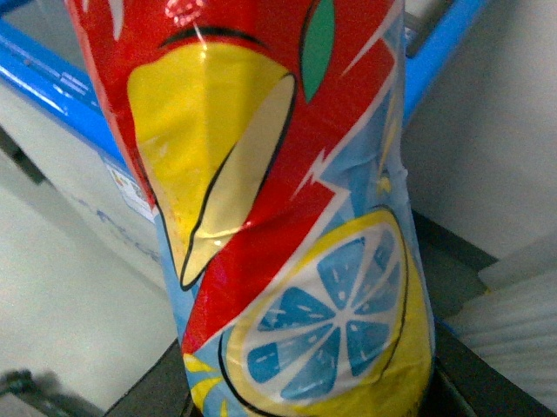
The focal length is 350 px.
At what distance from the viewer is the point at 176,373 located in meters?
0.064

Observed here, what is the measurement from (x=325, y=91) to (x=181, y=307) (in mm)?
48

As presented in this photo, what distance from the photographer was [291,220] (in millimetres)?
61

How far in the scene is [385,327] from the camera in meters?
0.063

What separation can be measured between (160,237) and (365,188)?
0.040 m

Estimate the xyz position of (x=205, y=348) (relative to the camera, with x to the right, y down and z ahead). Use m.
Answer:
(-0.014, 0.025, 0.064)

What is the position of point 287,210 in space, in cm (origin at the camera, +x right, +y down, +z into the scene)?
(0.2, 0.0, 6.0)

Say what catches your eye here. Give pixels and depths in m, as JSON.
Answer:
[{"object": "drink", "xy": [278, 218], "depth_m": 0.060}]

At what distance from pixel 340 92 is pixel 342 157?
0.011 m

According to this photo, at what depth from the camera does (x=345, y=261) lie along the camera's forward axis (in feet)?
0.201

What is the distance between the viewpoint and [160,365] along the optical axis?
0.216 feet

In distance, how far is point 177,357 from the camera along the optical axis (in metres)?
0.068

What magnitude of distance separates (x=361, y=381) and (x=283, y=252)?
2.7 centimetres

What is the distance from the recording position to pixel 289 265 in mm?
61

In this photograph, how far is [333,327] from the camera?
61mm
